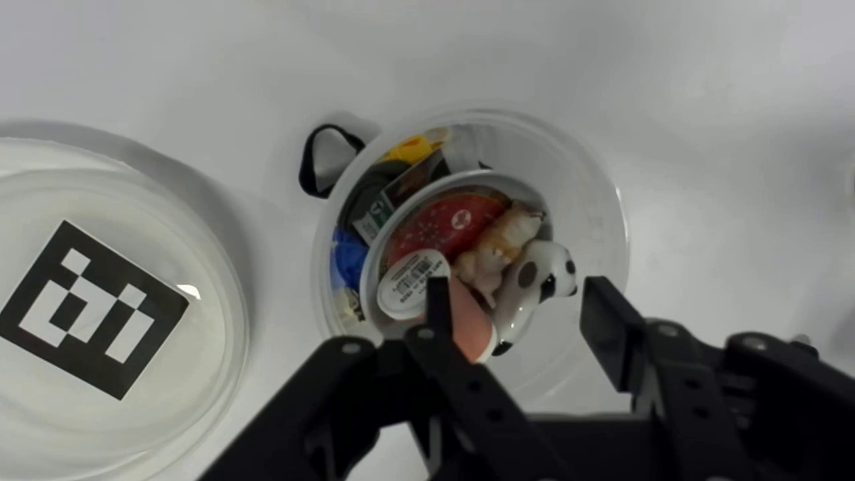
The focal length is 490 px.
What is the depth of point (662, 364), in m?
0.104
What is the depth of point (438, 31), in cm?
22.0
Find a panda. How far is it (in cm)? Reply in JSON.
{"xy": [531, 289], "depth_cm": 18.2}
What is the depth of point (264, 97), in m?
0.205
